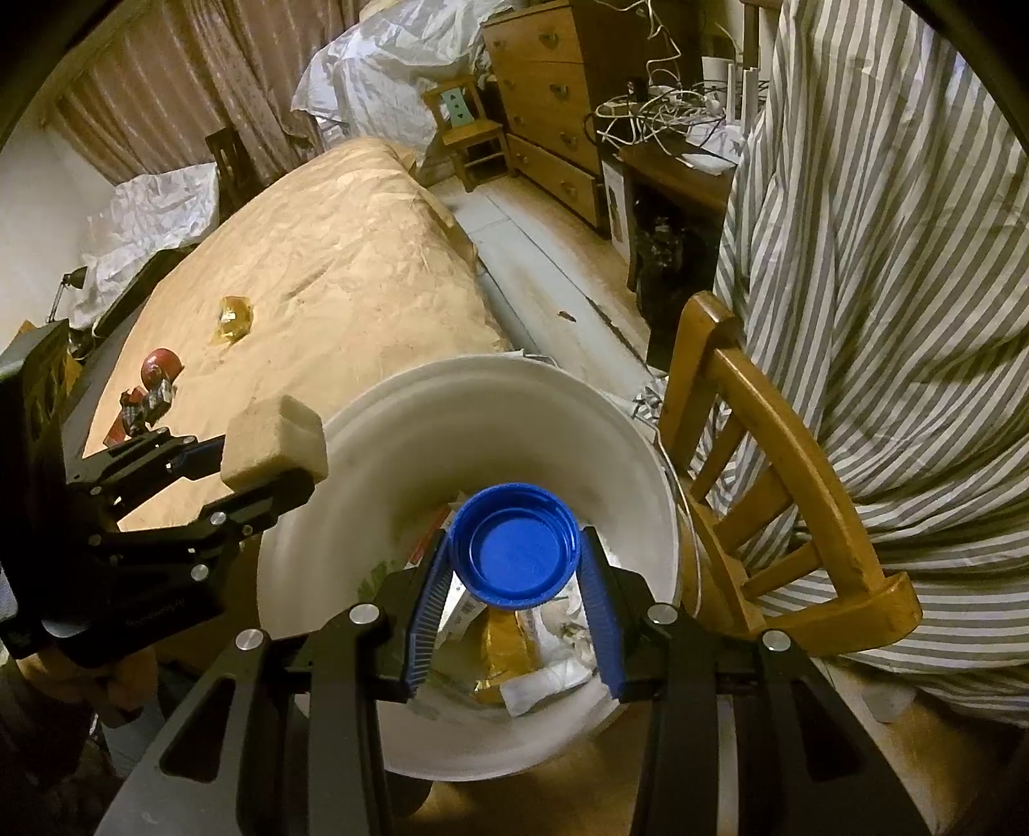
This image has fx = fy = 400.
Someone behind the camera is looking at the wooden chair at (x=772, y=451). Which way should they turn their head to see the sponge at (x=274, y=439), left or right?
left

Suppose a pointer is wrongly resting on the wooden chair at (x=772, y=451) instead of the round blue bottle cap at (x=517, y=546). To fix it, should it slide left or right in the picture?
left

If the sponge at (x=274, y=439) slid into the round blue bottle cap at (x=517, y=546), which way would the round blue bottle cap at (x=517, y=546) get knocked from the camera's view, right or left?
right

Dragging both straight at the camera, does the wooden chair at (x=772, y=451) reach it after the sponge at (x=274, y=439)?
yes

